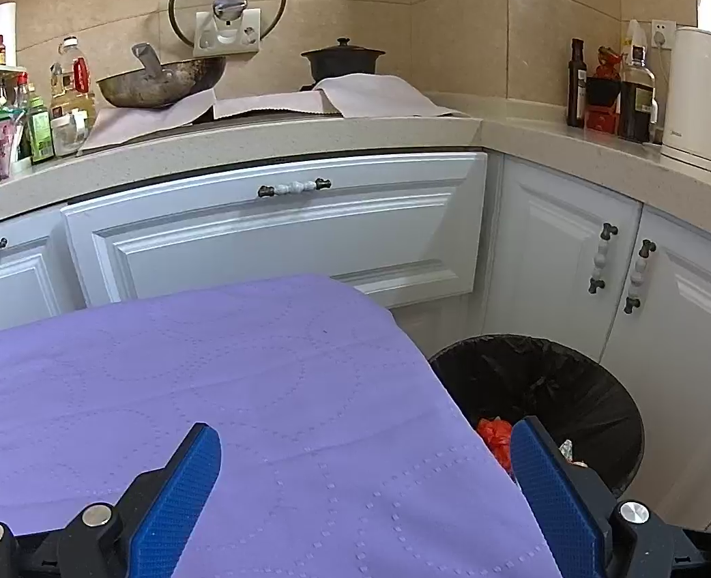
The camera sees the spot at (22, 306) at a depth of 59.1 cm.
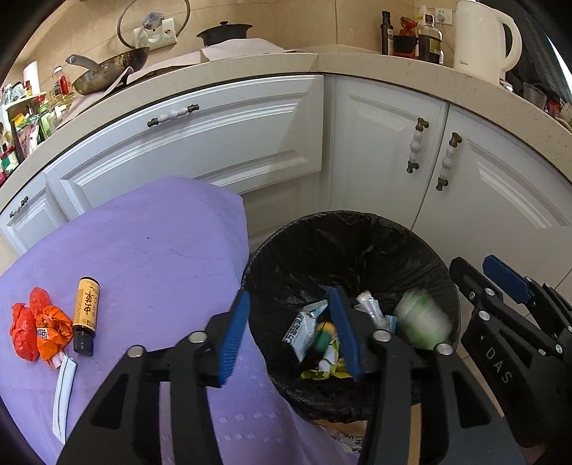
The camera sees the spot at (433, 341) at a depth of 19.8 cm.
